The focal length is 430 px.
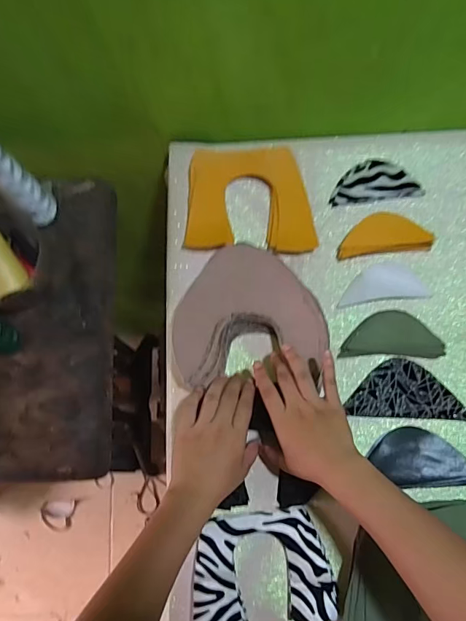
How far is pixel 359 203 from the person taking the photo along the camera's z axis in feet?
1.878

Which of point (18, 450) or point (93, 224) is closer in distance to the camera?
point (18, 450)

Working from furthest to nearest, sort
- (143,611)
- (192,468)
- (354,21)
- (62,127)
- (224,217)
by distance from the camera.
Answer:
1. (62,127)
2. (224,217)
3. (354,21)
4. (192,468)
5. (143,611)

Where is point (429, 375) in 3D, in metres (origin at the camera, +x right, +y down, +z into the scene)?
(0.231, 0.077, 0.479)

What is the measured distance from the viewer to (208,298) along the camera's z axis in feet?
1.716

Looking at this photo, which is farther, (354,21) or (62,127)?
(62,127)

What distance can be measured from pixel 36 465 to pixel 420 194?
1.892 ft

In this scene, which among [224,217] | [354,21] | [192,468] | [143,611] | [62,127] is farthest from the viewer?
[62,127]

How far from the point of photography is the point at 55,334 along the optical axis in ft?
1.882

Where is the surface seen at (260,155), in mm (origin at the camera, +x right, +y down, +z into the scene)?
(40, -183, 601)

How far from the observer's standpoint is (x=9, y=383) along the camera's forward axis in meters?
0.555

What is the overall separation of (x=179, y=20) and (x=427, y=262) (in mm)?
356

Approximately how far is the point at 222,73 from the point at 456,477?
0.512 metres

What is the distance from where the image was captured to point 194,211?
579 millimetres

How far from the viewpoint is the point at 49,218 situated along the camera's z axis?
624mm

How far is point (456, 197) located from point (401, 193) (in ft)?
0.222

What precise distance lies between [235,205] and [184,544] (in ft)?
1.322

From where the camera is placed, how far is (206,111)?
0.593 metres

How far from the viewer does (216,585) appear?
42.0 cm

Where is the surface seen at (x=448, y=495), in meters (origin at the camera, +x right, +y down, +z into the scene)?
(0.249, 0.212, 0.439)

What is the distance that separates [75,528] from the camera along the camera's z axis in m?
1.153

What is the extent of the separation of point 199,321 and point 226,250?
0.303ft

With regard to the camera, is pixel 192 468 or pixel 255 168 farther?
pixel 255 168
